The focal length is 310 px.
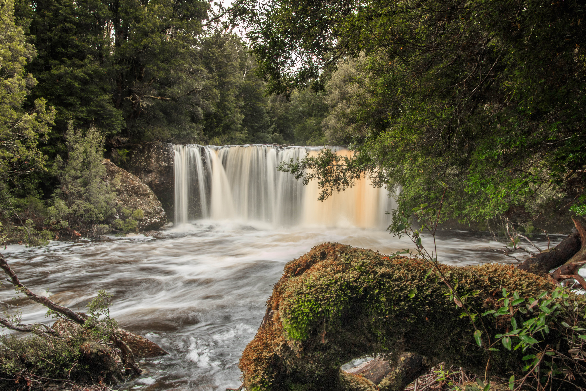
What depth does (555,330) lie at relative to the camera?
1.95 m

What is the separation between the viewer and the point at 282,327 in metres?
2.54

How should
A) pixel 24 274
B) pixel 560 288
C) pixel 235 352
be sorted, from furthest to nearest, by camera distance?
pixel 24 274 → pixel 235 352 → pixel 560 288

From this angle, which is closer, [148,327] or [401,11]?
[401,11]

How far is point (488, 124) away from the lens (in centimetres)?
379

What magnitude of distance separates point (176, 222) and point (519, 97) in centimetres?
1640

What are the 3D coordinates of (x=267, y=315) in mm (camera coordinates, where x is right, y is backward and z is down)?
(-251, -3010, 1163)

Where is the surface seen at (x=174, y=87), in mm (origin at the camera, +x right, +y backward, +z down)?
(-6443, -16922, -5882)

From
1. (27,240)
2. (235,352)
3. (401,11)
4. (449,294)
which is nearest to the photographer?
(449,294)

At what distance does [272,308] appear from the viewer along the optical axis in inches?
113

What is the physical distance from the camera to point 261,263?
976 cm

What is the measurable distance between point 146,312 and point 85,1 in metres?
14.5

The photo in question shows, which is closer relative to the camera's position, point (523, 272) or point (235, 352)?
point (523, 272)

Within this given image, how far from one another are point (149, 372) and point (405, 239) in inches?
470

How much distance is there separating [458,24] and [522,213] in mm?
9515

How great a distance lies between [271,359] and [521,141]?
10.5ft

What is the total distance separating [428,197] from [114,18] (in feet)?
53.8

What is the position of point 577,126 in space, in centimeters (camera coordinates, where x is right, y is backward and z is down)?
(245, -268, -60)

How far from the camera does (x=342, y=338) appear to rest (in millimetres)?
2492

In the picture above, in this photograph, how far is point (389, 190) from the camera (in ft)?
25.6

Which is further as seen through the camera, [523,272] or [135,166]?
[135,166]

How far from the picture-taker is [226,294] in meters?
7.07

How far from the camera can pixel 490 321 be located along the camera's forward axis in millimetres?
2137
